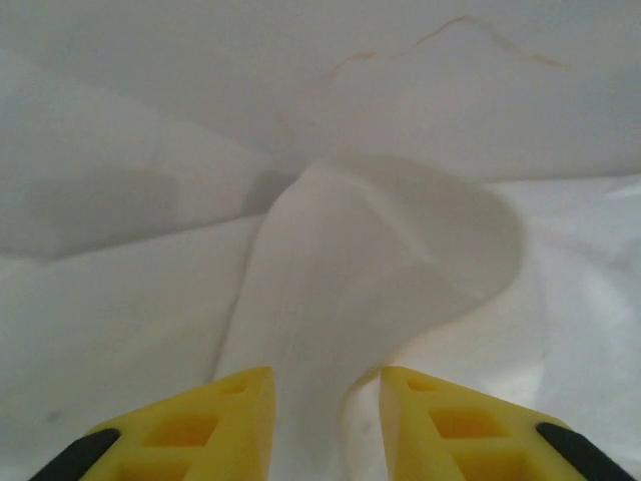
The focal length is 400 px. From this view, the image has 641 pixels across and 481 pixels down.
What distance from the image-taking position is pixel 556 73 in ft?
0.567

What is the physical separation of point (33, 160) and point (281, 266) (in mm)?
69

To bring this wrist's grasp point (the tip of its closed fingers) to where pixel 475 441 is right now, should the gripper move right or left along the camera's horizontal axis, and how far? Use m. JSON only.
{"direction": "right", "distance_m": 0.022}

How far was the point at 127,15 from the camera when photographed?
0.098 meters

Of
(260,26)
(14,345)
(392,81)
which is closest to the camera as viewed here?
(14,345)

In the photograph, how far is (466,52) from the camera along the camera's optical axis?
14.9cm

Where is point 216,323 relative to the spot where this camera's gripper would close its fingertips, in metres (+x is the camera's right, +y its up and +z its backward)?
(-0.032, 0.011, -0.020)

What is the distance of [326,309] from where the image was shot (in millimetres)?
128

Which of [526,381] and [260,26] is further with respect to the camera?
[526,381]

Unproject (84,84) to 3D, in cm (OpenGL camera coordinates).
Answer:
(-5.8, 3.8, -9.5)

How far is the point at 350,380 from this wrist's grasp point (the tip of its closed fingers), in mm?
38

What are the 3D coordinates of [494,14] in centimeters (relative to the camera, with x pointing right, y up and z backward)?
(6.8, 8.9, -15.4)

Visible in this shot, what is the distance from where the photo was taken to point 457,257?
0.151 metres

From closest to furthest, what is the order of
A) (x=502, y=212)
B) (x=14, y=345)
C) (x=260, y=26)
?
1. (x=14, y=345)
2. (x=260, y=26)
3. (x=502, y=212)

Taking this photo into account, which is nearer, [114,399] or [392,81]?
[114,399]

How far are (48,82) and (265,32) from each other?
0.058 meters

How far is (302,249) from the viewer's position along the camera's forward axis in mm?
124

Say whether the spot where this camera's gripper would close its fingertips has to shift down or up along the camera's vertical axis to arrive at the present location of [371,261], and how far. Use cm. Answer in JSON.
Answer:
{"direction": "up", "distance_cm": 2.8}

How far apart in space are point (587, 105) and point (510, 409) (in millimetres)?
175

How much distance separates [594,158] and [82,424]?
0.231 metres

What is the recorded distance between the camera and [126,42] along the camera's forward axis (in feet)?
0.323

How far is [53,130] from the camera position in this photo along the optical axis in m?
0.093

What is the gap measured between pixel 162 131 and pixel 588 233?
0.644 ft

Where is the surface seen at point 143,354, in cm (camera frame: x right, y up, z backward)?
(-4.8, -3.1, -10.6)

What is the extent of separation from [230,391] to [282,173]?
65 mm

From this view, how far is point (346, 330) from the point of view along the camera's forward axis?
0.131m

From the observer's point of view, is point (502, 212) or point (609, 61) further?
point (609, 61)
